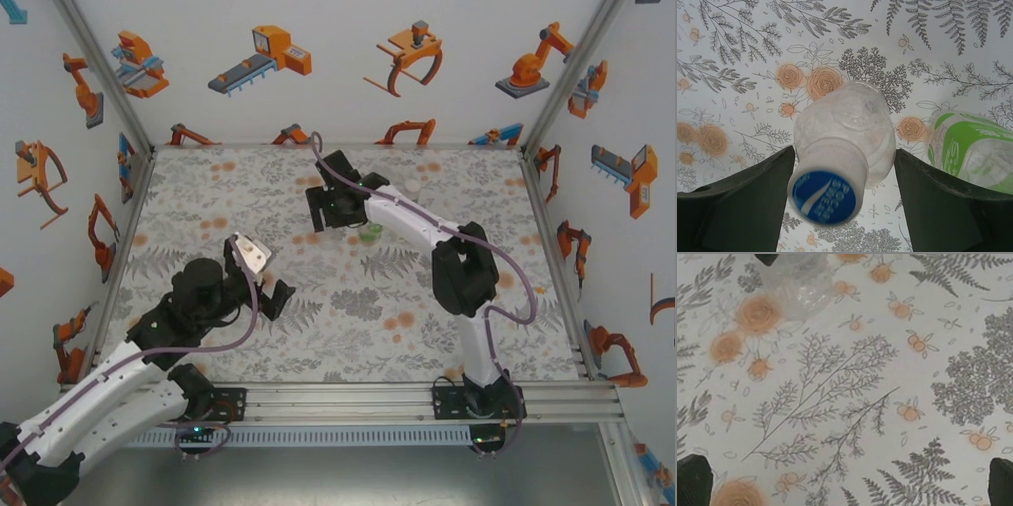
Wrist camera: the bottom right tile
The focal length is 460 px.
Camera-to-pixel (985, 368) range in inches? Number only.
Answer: 14.6
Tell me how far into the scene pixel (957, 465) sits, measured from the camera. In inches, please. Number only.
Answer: 13.4
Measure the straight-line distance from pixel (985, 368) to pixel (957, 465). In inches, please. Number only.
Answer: 3.4
